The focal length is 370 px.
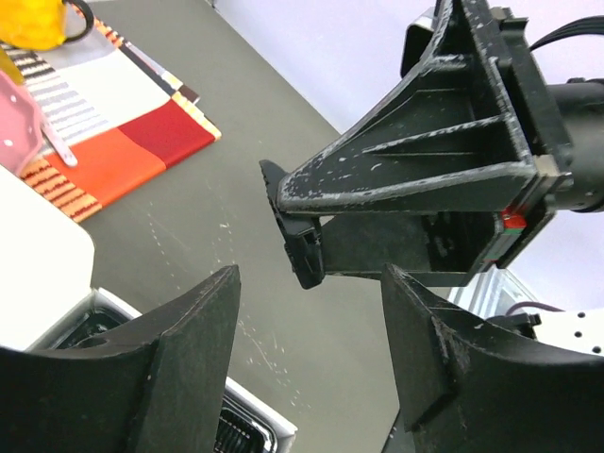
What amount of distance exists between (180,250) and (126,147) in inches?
5.64

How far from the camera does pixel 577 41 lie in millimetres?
499

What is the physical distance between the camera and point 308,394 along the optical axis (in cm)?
40.2

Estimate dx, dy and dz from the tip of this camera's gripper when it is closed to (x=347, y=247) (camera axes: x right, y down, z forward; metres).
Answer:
(0.019, -0.009, 0.028)

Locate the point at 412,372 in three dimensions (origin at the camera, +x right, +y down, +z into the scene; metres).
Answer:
(0.028, 0.039, 0.098)

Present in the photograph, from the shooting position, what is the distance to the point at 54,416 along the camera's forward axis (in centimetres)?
4.7

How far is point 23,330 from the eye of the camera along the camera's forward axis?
257 millimetres

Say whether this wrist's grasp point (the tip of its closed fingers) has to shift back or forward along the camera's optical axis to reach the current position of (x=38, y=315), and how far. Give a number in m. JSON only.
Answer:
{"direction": "forward", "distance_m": 0.116}

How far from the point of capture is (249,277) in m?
0.440

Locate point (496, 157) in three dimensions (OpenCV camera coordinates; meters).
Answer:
(0.065, -0.024, 0.125)

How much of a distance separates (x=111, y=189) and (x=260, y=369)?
251 mm

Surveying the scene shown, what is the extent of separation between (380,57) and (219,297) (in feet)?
2.041

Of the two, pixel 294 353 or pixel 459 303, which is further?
pixel 459 303

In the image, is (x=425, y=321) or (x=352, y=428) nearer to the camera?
(x=425, y=321)

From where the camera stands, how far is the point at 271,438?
30.7 centimetres

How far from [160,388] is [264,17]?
766 mm

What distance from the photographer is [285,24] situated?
68.5 centimetres

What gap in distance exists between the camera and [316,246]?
14.7cm

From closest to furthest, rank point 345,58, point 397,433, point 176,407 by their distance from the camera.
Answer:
point 176,407, point 397,433, point 345,58

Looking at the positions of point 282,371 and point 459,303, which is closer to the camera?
point 282,371

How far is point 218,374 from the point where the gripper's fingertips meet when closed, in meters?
0.054

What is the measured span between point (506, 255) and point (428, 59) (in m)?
0.086

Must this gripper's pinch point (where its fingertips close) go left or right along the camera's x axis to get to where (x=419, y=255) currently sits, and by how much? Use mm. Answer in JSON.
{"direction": "right", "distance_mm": 52}

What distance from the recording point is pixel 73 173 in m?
0.389

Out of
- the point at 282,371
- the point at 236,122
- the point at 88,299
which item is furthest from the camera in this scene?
the point at 236,122

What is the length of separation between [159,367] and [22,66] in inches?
20.16

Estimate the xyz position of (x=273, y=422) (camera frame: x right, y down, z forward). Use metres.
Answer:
(-0.029, 0.166, 0.311)
